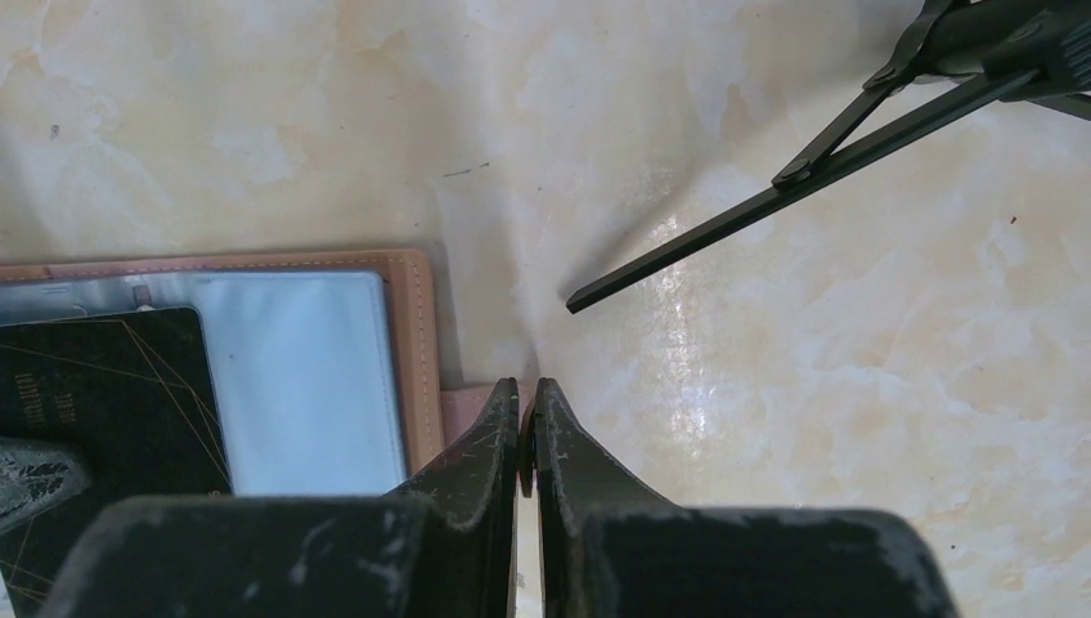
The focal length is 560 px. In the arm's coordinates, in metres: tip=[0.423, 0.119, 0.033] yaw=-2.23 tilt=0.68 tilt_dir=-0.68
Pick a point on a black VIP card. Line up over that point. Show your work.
Black VIP card: at (103, 376)
Where the gripper would land: (531, 374)
Offset right in the picture ~ -0.114 m
Offset up in the picture ~ 0.002 m
Picture right, in the arm's axes = (cos(yaw), sin(yaw)) = (cos(-2.23), sin(-2.23)) = (-0.612, -0.790)
Picture up, in the arm's axes = (-sin(yaw), cos(yaw)) = (0.790, -0.612)
Move = offset right * picture right + offset up * picture up = -0.114 * (-0.612, -0.790) + 0.002 * (0.790, -0.612) = (0.071, 0.089) m
New position = tip + move = (0.423, 0.119) + (0.071, 0.089) = (0.494, 0.208) m
Length of the move = sqrt(0.071**2 + 0.089**2) = 0.114 m
Already lined up (within 0.02 m)? 0.114 >= 0.02, so no
